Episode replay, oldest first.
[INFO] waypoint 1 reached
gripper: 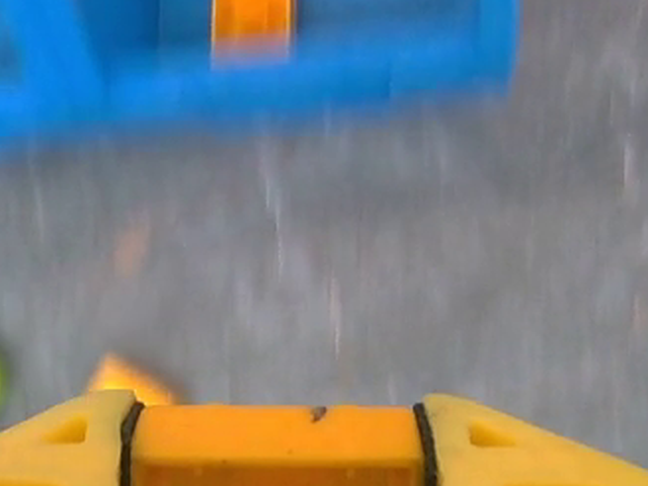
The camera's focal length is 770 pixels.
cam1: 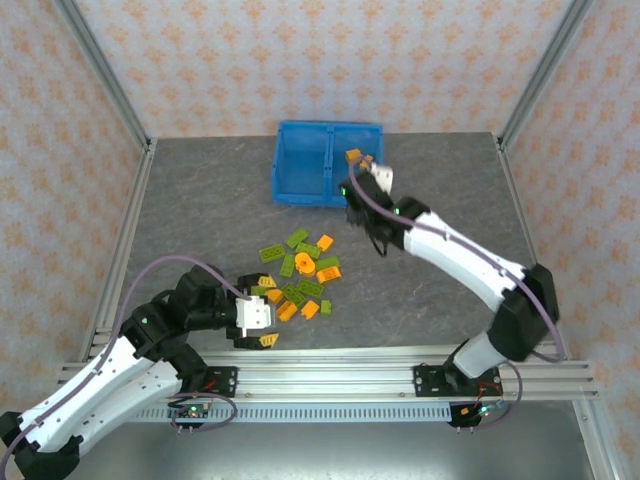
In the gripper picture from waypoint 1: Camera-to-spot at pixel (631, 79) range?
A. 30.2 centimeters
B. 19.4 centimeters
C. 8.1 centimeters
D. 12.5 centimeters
A
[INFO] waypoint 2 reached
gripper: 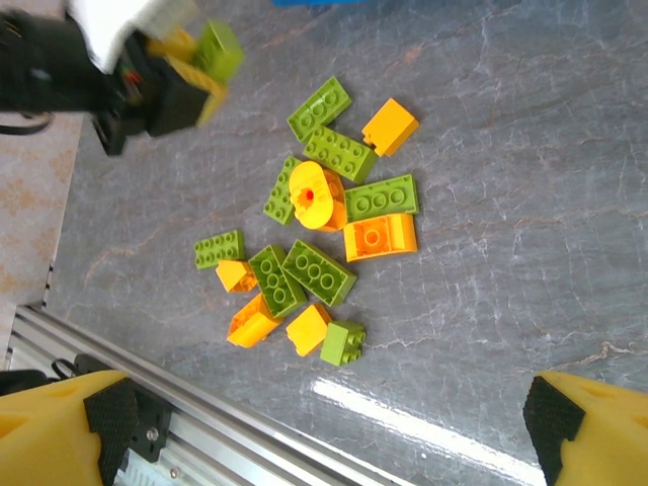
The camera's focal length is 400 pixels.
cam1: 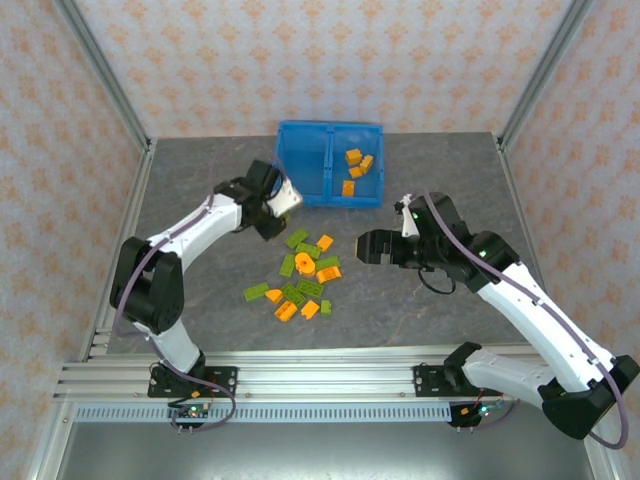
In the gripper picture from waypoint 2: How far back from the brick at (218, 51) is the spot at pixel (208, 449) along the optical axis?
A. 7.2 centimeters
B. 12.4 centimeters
B
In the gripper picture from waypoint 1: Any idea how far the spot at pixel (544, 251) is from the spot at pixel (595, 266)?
1.9 centimeters.
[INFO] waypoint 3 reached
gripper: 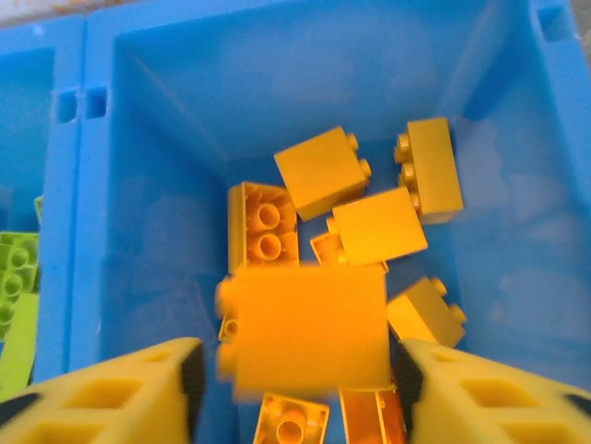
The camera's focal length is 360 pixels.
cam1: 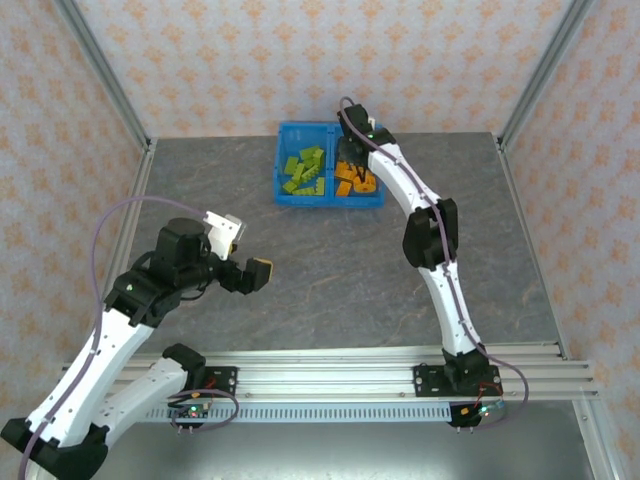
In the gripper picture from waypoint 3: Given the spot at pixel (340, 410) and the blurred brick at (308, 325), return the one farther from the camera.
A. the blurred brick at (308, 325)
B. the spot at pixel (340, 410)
B
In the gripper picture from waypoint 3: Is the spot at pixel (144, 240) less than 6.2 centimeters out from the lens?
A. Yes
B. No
B
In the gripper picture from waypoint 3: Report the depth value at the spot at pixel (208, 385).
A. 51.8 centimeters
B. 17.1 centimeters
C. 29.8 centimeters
B
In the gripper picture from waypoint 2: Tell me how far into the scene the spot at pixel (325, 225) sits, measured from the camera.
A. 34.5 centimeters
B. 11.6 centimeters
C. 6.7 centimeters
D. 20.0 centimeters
A
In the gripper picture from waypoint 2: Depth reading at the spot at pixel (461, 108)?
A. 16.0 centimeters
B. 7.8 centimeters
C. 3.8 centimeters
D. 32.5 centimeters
D
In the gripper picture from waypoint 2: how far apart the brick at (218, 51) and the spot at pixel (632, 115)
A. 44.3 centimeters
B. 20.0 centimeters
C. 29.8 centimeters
C
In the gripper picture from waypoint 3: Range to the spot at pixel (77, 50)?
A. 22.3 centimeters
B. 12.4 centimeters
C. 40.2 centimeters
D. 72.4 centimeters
B
